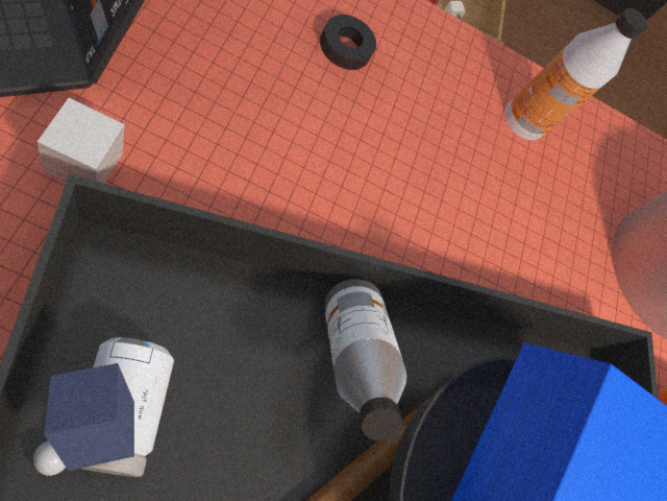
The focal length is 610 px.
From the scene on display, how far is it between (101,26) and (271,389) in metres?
0.378

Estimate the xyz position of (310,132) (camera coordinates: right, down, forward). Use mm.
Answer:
(-27, -134, 691)

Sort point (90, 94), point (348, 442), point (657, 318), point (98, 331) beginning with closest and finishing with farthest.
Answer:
point (98, 331) → point (348, 442) → point (90, 94) → point (657, 318)

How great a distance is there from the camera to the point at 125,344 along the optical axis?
480 mm

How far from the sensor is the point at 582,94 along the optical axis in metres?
0.717

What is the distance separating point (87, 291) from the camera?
0.542m

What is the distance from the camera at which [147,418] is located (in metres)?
0.471

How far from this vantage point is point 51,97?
0.601 meters

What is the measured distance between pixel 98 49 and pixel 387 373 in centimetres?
40.9

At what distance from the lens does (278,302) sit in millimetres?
600

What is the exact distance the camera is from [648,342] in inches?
25.52

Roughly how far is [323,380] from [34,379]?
0.827 ft

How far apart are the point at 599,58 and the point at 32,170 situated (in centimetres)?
60.2

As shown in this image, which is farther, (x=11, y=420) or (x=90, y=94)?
(x=90, y=94)

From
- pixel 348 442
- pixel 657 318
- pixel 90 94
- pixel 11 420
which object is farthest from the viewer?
pixel 657 318

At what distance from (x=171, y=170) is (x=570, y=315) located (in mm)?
434

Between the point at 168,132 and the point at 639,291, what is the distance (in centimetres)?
58.1

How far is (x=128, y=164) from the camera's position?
603mm

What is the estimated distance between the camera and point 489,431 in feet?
1.592

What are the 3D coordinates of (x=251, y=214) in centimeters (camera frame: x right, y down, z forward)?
(-8.4, -3.7, 62.9)

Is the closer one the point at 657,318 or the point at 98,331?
the point at 98,331

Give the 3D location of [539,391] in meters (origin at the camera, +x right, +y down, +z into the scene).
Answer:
(0.158, 0.108, 0.467)
